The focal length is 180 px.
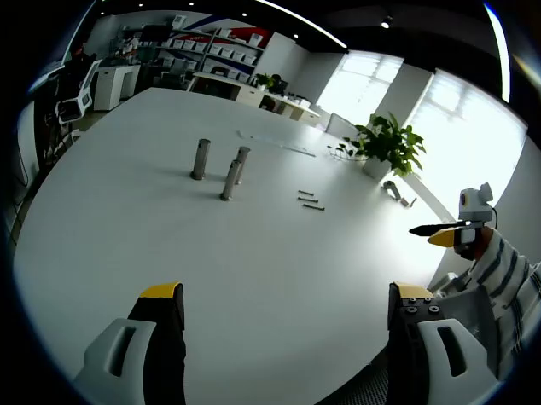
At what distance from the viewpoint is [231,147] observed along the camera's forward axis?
369 millimetres

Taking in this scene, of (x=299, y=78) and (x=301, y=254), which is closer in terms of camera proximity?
(x=301, y=254)

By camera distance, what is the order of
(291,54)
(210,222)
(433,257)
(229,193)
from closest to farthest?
(210,222) < (229,193) < (433,257) < (291,54)

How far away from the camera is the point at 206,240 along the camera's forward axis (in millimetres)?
193

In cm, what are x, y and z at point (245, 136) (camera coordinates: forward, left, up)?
(43.4, 6.5, 16.6)

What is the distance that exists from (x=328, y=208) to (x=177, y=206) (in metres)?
0.252

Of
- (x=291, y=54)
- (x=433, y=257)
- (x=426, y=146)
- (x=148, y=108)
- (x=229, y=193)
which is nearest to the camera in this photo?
(x=229, y=193)

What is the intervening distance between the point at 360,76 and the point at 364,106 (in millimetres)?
716

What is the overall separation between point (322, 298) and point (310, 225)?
11.7 centimetres

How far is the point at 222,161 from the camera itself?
1.042ft

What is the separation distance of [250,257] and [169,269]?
0.091 m

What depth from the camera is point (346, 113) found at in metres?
2.856

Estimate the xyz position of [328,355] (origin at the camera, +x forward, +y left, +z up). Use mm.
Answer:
(129, -56, -159)

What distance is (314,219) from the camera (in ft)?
0.934

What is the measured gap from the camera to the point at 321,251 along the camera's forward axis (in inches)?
9.39

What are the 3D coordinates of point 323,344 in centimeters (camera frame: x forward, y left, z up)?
(13.8, -5.3, -14.8)

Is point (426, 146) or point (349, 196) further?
point (426, 146)

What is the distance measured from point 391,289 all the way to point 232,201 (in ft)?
0.716

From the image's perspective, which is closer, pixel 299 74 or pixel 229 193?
pixel 229 193

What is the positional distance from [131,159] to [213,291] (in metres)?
0.257

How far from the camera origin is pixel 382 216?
38.8 cm

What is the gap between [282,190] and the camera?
1.026 feet

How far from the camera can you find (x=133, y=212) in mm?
177
